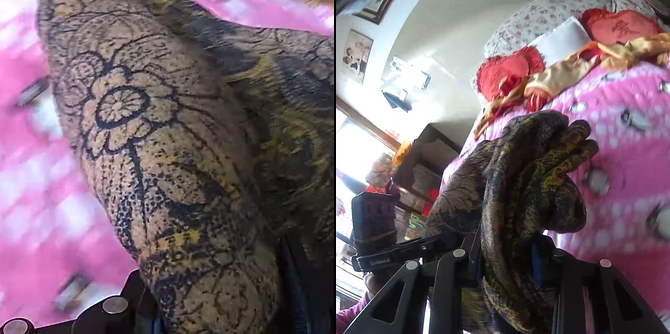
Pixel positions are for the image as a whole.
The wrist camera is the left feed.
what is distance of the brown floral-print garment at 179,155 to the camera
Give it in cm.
10.5 cm
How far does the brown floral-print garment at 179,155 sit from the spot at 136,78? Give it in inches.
1.4 in
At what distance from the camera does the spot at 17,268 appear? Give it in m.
0.178 m
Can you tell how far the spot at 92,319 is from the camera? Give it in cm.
8.4 cm
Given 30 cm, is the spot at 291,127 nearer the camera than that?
yes
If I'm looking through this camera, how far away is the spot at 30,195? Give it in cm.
20.1 cm
